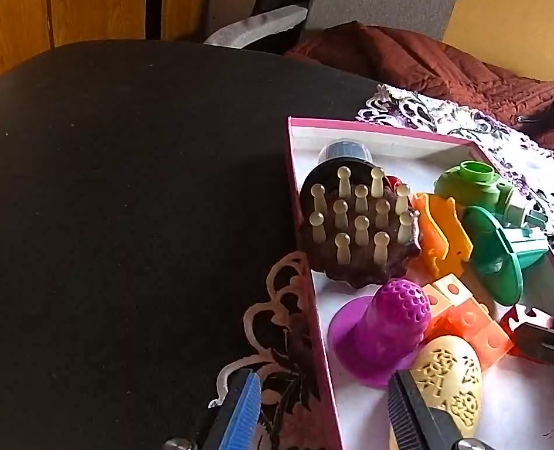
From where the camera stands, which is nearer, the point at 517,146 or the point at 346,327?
the point at 346,327

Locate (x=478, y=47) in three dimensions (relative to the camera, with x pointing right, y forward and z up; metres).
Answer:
(0.507, 0.771, 0.501)

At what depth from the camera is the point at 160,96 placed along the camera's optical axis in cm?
38.7

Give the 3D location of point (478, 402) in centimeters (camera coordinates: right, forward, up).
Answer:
(9.4, 13.5, -8.2)

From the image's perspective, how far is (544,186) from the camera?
1.137 feet

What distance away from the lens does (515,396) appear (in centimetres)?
16.0

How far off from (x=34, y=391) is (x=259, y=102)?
34.1 cm

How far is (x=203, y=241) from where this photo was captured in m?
0.23

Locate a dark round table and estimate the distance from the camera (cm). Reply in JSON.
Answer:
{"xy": [68, 195], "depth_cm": 25.9}

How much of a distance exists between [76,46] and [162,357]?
0.67m

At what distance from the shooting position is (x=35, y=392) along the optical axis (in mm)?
149

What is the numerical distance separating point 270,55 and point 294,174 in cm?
35.1

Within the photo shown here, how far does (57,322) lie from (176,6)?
119.7cm

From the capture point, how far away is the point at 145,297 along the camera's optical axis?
0.20 meters

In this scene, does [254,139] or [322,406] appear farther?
[254,139]

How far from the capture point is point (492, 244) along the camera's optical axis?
8.21 inches

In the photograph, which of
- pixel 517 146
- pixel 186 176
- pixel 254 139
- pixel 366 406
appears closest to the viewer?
pixel 366 406

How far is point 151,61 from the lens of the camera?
476mm

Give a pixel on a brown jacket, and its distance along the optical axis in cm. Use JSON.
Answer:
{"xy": [449, 72], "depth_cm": 65.7}
